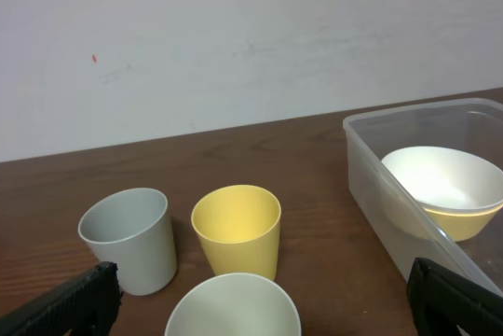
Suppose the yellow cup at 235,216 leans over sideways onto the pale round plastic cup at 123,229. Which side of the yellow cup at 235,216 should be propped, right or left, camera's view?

Left.

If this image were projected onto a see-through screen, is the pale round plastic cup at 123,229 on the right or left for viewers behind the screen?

Right.

